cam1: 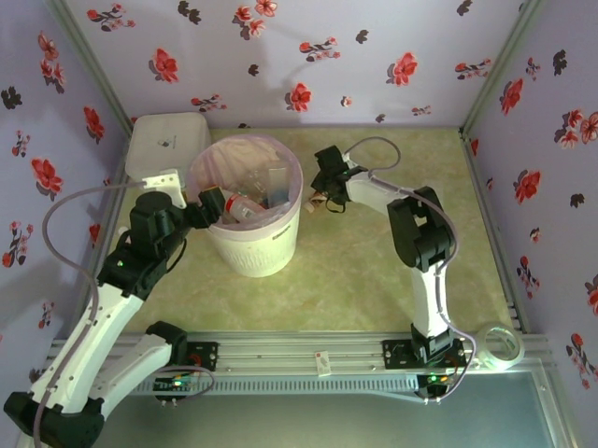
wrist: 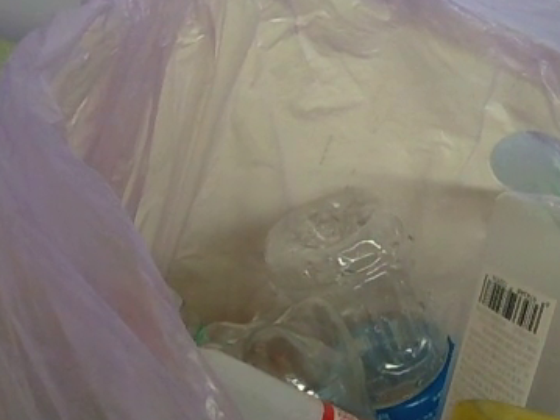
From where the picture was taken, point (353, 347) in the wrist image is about 273 millimeters away.
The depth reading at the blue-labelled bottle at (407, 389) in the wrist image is 267 millimeters.
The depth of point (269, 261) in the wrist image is 272 millimeters.
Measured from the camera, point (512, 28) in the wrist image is 223 millimeters away.
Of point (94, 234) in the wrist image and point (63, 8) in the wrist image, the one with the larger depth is point (63, 8) in the wrist image.
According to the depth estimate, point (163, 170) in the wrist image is 218 millimeters from the camera.
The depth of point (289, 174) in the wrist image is 256 millimeters.
